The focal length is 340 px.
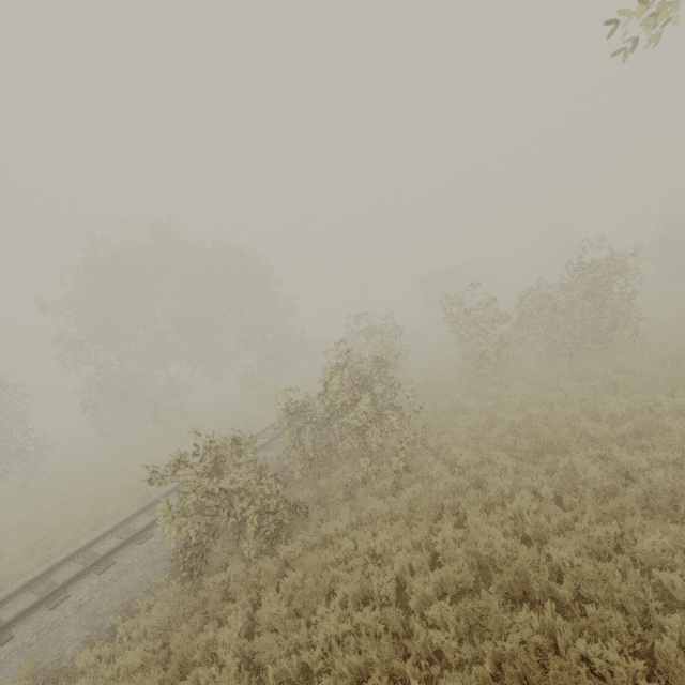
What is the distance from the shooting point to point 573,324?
14.8 metres

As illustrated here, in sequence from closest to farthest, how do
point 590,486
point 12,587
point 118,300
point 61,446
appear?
point 590,486
point 12,587
point 118,300
point 61,446

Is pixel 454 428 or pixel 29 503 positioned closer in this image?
pixel 454 428

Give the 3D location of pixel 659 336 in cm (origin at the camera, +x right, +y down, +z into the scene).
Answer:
(1262, -23, 1362)

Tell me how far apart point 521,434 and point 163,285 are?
25444mm

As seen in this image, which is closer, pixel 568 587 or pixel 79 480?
pixel 568 587

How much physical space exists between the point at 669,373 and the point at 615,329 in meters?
3.34

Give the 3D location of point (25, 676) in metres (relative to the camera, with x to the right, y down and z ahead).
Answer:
(-5.85, 6.16, 6.31)

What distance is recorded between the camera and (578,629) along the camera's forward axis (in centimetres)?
457

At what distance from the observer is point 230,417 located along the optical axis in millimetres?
22484

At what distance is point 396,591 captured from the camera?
21.1 ft

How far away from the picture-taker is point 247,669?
5855 millimetres

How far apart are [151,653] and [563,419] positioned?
424 inches

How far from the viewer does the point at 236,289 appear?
24.9 metres

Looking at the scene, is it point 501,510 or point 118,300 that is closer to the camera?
point 501,510

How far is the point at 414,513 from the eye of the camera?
7676 mm

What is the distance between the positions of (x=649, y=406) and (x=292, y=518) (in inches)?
404

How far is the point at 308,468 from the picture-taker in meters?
10.9

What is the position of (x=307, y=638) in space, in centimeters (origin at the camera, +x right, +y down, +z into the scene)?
(-59, 501, 580)

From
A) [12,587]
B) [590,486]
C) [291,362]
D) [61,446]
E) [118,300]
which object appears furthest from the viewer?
[61,446]

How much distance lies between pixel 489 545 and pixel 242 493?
556 cm
